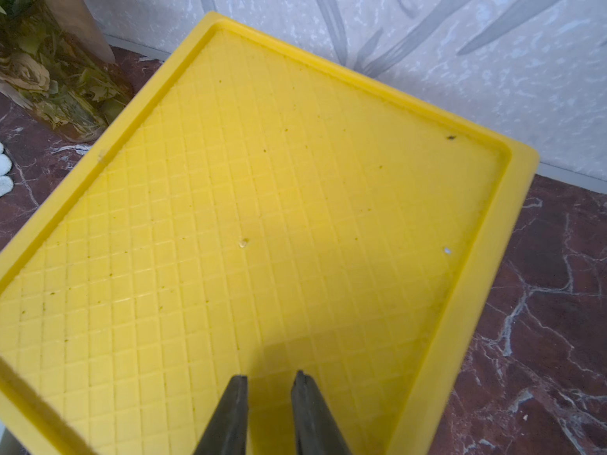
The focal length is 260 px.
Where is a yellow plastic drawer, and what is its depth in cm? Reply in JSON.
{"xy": [276, 227], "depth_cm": 12.0}
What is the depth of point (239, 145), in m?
0.133
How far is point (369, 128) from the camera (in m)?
0.130
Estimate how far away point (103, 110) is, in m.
0.400
